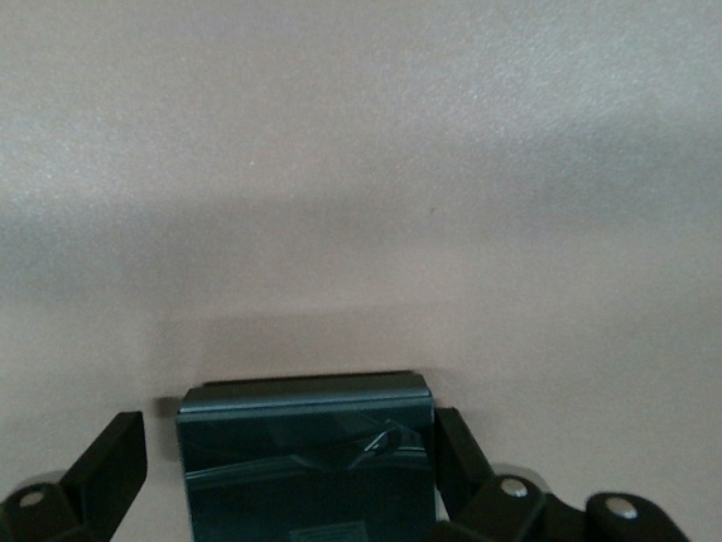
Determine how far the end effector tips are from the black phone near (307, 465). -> ~3 cm
